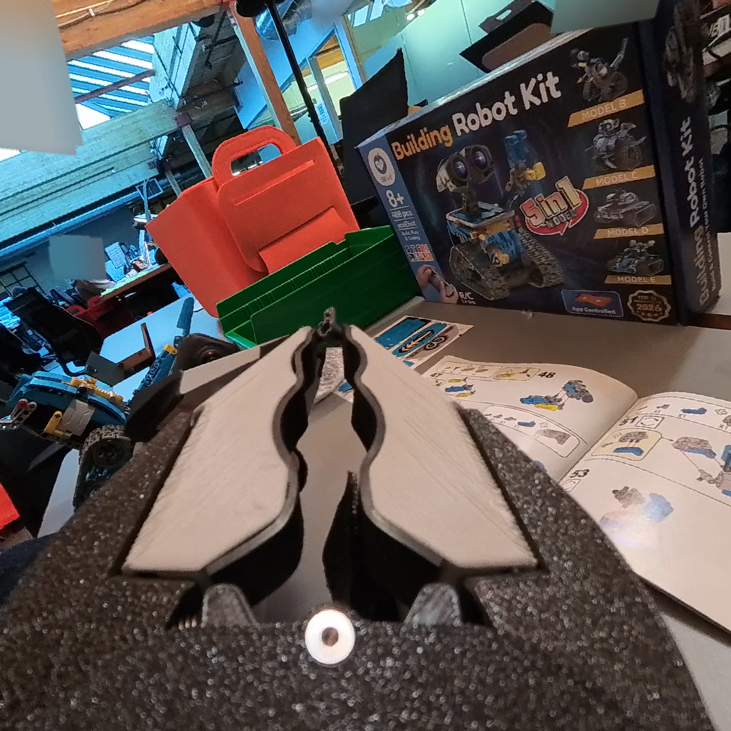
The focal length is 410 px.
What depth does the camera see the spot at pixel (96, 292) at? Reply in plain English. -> Looks like 294.1 cm.
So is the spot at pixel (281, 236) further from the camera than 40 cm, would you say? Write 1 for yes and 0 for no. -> 1
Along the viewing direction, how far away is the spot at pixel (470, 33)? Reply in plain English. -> 415.8 cm from the camera.
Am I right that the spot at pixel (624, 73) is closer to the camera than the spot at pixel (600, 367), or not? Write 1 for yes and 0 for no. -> 1
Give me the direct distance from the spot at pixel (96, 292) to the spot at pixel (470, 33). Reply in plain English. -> Somewhere around 419.0 cm.
